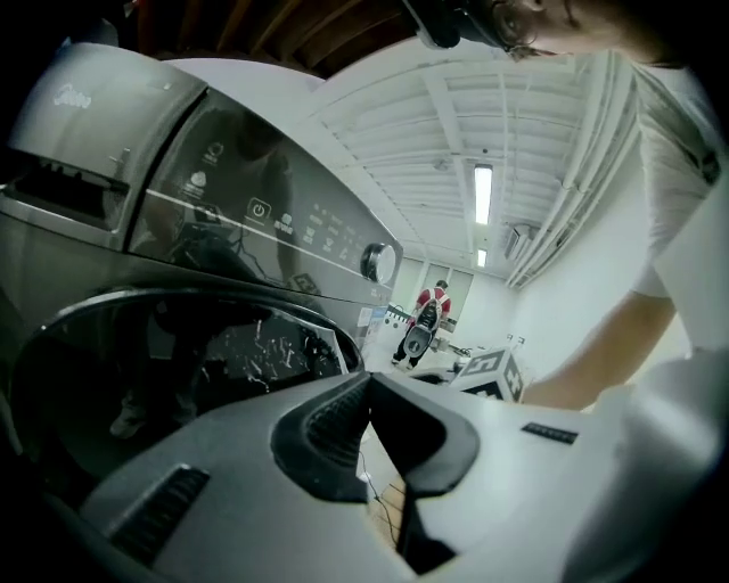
Estimate the distance between the camera and the point at (310, 178). 0.5 feet.
Quick one: depth of the point at (406, 147)? 6.1 feet.
From the camera, how far is the point at (442, 158)? 5.2 feet.
Tell me which of the point at (300, 163) and the point at (453, 204) is more distant from the lens. The point at (453, 204).
